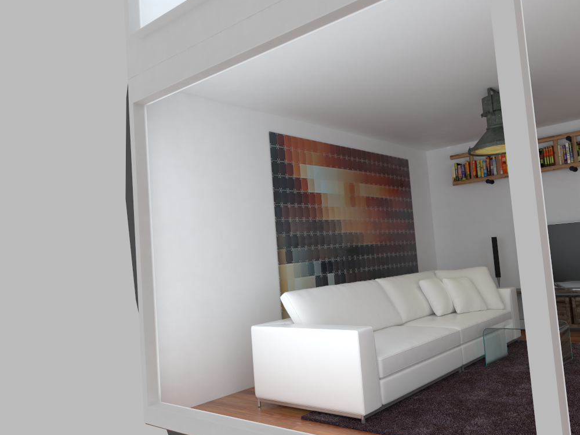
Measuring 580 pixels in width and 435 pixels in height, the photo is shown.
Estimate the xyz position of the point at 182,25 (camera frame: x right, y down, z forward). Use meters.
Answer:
(-0.72, -1.28, 3.43)

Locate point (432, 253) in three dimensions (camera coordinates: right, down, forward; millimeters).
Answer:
(2044, 518, 7344)

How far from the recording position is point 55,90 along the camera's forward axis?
16.3ft

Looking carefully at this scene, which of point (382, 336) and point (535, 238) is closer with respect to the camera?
point (535, 238)

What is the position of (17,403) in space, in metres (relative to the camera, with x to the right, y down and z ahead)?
(-2.17, 1.48, 4.11)

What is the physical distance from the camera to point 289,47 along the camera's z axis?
349 centimetres

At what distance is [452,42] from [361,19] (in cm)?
84

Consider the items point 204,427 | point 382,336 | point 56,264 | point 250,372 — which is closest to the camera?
point 204,427

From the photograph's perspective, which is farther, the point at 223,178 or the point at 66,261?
the point at 66,261

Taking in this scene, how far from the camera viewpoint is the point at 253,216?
4699mm

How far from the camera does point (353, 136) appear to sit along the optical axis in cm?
611

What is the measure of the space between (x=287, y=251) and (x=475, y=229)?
330 centimetres

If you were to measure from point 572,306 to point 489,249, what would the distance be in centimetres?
128

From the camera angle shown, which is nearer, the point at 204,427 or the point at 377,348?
the point at 204,427

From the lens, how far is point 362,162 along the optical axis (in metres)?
6.17

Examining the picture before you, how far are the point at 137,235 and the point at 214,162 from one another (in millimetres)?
1009

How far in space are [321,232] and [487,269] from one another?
190 centimetres

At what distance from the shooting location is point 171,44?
3.50m

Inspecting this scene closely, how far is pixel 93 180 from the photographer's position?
529 centimetres

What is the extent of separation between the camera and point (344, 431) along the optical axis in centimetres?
317

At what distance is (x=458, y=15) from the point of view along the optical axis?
10.4ft

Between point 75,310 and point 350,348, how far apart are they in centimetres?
289

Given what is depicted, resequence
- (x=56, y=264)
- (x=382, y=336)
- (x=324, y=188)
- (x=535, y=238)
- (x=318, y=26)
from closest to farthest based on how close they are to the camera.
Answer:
1. (x=535, y=238)
2. (x=318, y=26)
3. (x=382, y=336)
4. (x=56, y=264)
5. (x=324, y=188)
